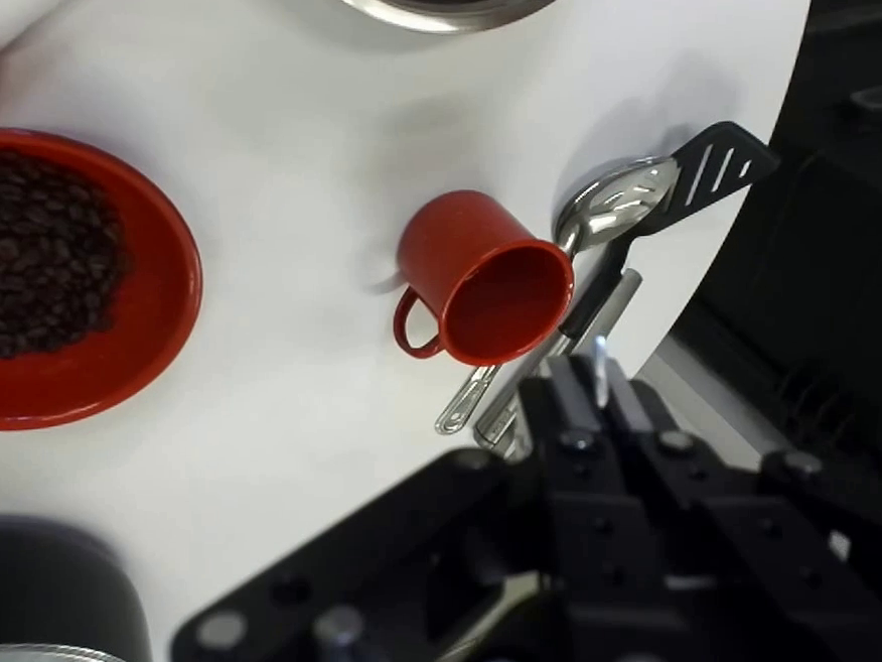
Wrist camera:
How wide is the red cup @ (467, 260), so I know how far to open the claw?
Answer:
10.6 cm
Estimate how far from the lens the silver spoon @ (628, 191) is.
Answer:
47.8 cm
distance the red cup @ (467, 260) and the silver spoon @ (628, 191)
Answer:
14.0 cm
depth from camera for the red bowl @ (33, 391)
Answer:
38.3 cm
